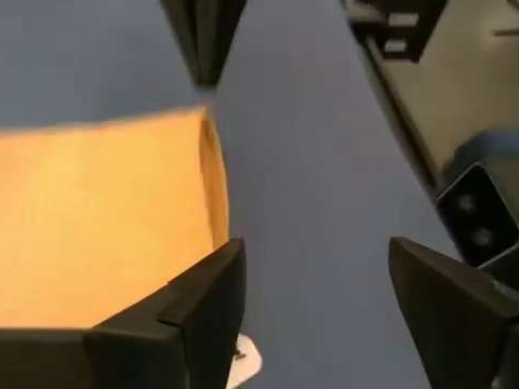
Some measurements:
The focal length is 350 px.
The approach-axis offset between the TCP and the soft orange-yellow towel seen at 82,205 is 7 centimetres.
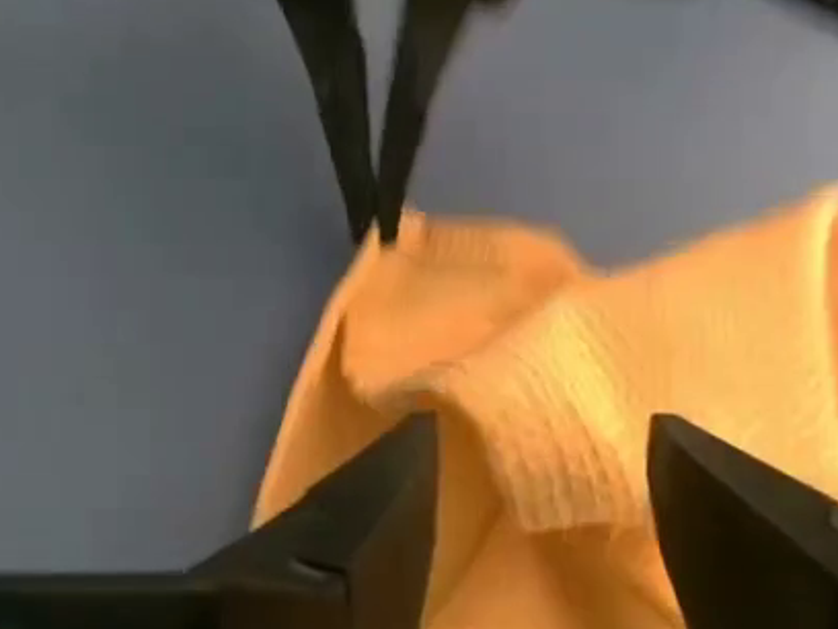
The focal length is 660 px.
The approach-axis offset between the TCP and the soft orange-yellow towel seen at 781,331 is 5 centimetres.
